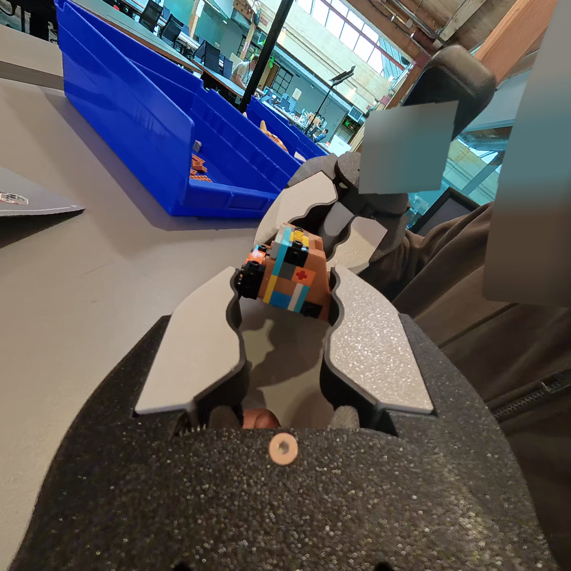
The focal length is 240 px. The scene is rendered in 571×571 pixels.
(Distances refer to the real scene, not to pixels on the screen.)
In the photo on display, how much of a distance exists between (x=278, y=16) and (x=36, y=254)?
1555mm

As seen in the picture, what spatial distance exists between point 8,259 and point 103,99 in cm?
24.2

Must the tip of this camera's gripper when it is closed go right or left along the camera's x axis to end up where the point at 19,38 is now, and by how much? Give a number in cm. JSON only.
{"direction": "left", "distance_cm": 42.6}

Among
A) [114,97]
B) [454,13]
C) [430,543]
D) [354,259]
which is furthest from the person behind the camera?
[454,13]

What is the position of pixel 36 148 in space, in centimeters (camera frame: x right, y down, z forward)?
(-23.9, -13.2, 23.0)

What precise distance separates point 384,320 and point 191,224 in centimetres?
25.8

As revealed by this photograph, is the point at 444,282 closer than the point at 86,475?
No

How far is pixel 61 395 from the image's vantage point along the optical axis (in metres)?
0.118

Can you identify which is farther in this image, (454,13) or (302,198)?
(454,13)

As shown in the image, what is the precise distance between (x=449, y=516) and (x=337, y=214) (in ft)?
0.639

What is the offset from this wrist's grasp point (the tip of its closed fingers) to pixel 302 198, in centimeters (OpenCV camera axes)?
(1.3, -5.2, 2.7)

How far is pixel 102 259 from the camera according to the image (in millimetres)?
184

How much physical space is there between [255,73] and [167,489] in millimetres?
1661

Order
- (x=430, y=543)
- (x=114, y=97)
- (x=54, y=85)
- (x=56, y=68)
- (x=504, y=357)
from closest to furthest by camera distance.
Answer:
(x=430, y=543) < (x=504, y=357) < (x=114, y=97) < (x=54, y=85) < (x=56, y=68)

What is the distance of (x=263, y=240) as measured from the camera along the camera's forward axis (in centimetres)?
15.1

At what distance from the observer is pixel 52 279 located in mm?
154

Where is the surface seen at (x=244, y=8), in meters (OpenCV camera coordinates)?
(-0.836, -5.701, 4.935)

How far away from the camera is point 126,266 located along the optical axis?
0.192m

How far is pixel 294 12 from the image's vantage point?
15.985 ft

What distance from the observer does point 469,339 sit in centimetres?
21.6

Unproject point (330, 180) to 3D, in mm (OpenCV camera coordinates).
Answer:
(35, -83, 190)

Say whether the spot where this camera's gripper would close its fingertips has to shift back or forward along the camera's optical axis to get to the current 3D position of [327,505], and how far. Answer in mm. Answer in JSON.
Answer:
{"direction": "back", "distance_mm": 102}

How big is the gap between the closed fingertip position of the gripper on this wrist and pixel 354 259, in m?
0.051

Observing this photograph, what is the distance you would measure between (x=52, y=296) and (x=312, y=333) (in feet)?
0.699

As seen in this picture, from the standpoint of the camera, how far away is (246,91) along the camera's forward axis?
1.279 m

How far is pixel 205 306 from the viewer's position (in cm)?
9.6

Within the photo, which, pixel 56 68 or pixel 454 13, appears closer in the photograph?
pixel 56 68
